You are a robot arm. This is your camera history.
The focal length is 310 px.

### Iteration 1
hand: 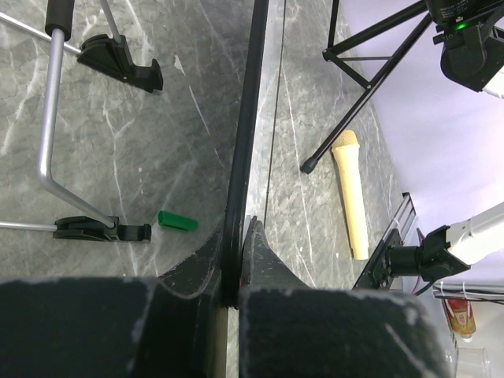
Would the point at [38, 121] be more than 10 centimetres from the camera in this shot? yep
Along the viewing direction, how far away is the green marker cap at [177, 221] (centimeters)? 30
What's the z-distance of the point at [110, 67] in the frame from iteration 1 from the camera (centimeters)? 27

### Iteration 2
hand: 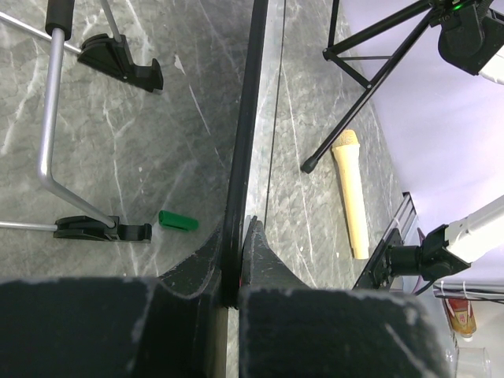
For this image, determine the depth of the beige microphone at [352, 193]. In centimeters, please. 55
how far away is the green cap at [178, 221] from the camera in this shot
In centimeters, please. 30
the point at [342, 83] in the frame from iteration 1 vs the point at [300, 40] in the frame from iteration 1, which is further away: point at [342, 83] in the frame from iteration 1
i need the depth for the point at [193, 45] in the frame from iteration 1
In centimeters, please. 37

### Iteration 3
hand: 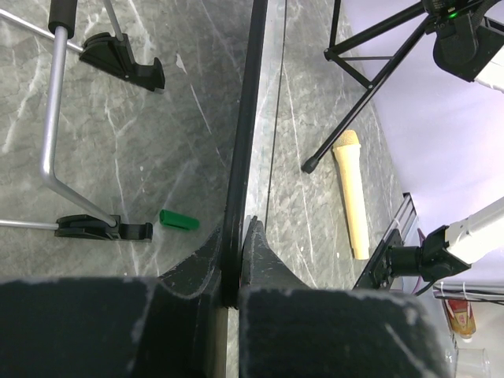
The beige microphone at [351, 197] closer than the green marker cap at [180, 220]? nope
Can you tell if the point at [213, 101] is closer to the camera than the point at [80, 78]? nope
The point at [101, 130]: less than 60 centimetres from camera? yep

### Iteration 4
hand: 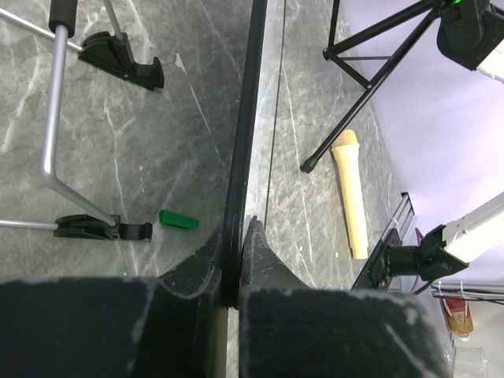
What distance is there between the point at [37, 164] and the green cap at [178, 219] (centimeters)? 12
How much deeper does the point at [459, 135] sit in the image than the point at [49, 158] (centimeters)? 64
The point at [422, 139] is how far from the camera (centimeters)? 81
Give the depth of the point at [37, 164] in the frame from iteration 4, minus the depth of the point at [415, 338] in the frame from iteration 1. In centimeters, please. 20
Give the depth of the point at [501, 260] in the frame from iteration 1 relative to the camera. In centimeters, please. 80
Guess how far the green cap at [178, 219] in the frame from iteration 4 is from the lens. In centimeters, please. 30
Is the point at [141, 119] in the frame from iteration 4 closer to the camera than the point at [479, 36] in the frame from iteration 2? yep
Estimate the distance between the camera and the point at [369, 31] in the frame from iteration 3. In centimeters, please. 52
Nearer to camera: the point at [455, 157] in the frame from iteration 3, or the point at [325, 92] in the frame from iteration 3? point at [325, 92] in the frame from iteration 3
